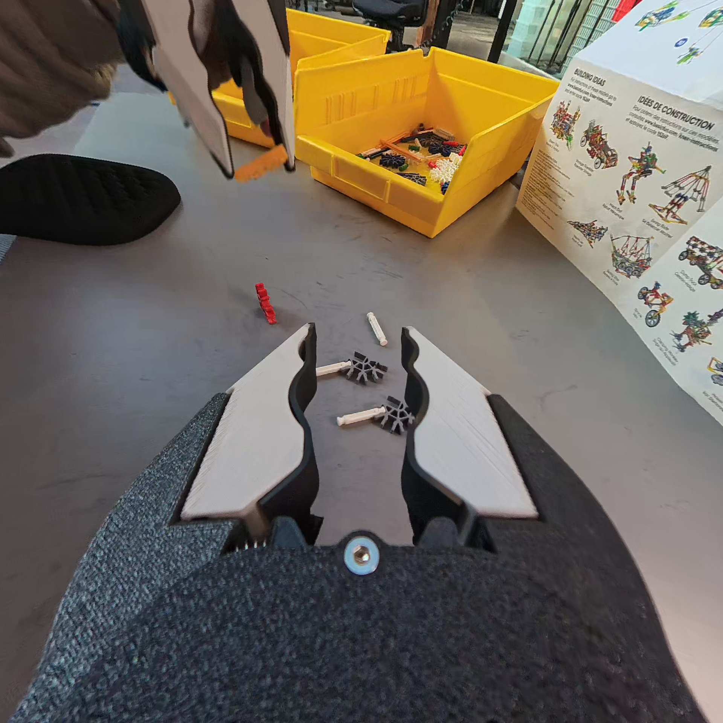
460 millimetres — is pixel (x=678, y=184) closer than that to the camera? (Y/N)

Y

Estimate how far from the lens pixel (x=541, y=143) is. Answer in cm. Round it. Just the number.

33

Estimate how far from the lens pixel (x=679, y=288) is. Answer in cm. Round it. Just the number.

24

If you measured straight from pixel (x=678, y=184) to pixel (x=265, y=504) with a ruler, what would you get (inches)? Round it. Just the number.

14

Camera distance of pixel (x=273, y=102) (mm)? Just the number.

198

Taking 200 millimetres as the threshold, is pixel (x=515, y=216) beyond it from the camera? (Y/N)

Y

